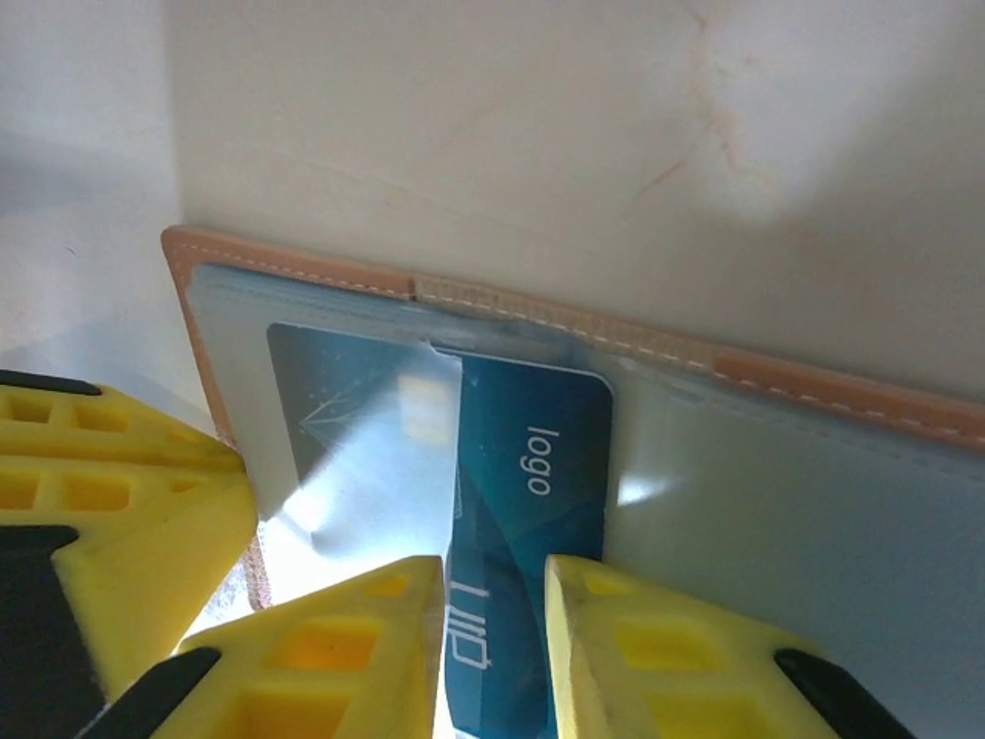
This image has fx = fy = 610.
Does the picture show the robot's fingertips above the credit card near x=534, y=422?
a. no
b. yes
a
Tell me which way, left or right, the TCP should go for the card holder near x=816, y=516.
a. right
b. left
a
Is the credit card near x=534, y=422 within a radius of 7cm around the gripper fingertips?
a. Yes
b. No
a
